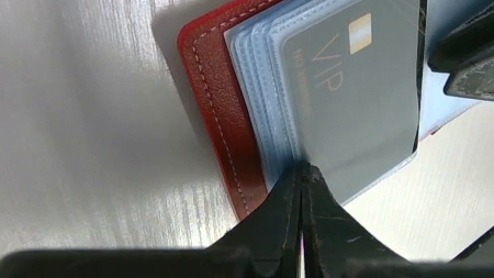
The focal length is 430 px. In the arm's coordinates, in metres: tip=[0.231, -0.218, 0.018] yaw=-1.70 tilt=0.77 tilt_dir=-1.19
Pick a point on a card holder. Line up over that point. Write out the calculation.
Card holder: pixel (203, 49)
Spot straight below the gripper: (285, 164)
Offset right in the picture ≈ -0.029 m
Offset up in the picture ≈ 0.053 m
Picture right, in the arm's axes = (cos(yaw), sin(yaw)) = (cos(-1.70), sin(-1.70)) = (-0.129, -0.992)
Picture up, in the arm's axes = (-sin(yaw), cos(yaw)) = (0.992, -0.129)
Move = offset right × picture right + offset up × picture up = -0.029 × (-0.129, -0.992) + 0.053 × (0.992, -0.129) = (0.056, 0.022) m
New position = tip + move = (0.231, -0.218) + (0.056, 0.022) = (0.287, -0.196) m
Distance to move = √(0.056² + 0.022²) = 0.060 m
Already lined up (within 0.02 m)? 0.060 ≥ 0.02, so no
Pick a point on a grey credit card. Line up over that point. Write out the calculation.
Grey credit card: pixel (352, 71)
Spot straight below the gripper: (285, 164)
Offset right in the picture ≈ 0.017 m
Offset up in the picture ≈ 0.037 m
Picture right, in the arm's axes = (cos(yaw), sin(yaw)) = (cos(-1.70), sin(-1.70)) = (-0.129, -0.992)
Picture up, in the arm's axes = (-sin(yaw), cos(yaw)) = (0.992, -0.129)
Move = offset right × picture right + offset up × picture up = 0.017 × (-0.129, -0.992) + 0.037 × (0.992, -0.129) = (0.035, -0.022) m
New position = tip + move = (0.231, -0.218) + (0.035, -0.022) = (0.266, -0.240) m
Distance to move = √(0.035² + (-0.022)²) = 0.041 m
Already lined up (within 0.02 m)? 0.041 ≥ 0.02, so no
